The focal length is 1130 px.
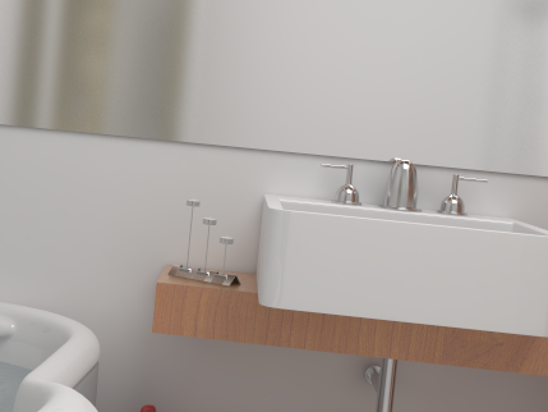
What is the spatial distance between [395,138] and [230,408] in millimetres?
849

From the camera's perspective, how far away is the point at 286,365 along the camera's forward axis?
10.1 ft

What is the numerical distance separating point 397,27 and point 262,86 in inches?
15.2

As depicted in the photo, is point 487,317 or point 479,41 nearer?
point 487,317

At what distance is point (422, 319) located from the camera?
254cm

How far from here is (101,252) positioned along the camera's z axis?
306cm

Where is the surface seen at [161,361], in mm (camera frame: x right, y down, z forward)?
(-306, 422, 3081)

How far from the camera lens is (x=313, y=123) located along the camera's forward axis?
120 inches

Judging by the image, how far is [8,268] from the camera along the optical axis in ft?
10.0

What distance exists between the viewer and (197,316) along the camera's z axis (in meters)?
2.71

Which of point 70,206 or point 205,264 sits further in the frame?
point 70,206

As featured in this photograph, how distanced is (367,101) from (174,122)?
0.51 meters

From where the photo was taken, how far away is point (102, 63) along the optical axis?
3.01 metres

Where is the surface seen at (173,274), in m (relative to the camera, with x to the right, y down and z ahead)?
(-0.26, 0.17, 2.86)

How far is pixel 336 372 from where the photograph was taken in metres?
3.10

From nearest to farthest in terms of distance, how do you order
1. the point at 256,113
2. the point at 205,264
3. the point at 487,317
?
the point at 487,317 → the point at 205,264 → the point at 256,113

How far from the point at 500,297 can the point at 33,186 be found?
49.9 inches

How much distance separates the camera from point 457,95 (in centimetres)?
305

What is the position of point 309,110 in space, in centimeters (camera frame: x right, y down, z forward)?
(9, -25, 304)

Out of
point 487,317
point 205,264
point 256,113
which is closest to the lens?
point 487,317

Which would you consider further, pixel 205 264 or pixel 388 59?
pixel 388 59

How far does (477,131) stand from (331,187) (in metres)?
0.41

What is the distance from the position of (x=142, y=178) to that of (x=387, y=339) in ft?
2.61
